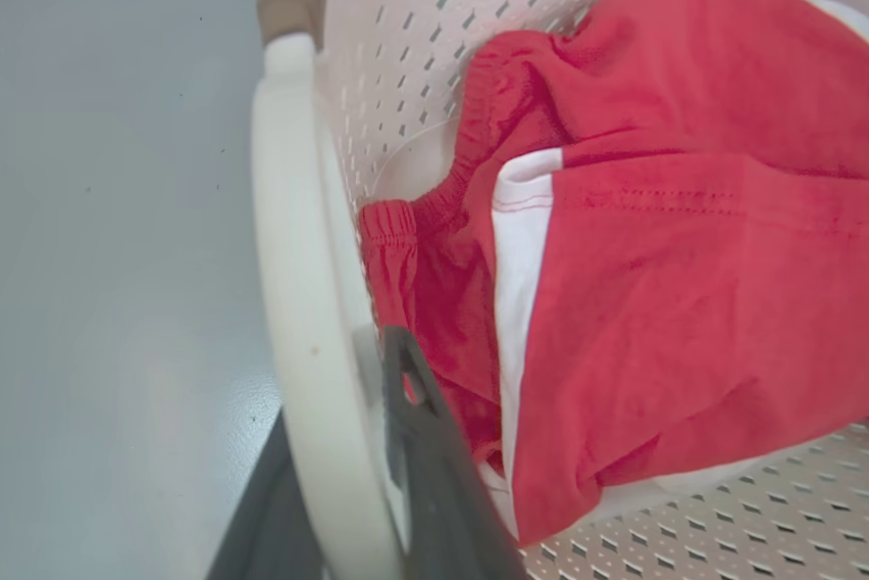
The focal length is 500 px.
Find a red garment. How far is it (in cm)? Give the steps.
Location: (728, 128)
Edge pixels: (596, 3), (722, 462)
Size in the image = √((722 - 596)² + (462 - 3)²) = 476 px
True size ≈ 14.9 cm
Distance from the camera = focal length × true size / size in the image = 500 × 14.9 / 476 = 15.7 cm
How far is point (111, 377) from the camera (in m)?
0.371
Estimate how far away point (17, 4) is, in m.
0.390
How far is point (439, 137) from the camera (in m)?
0.195
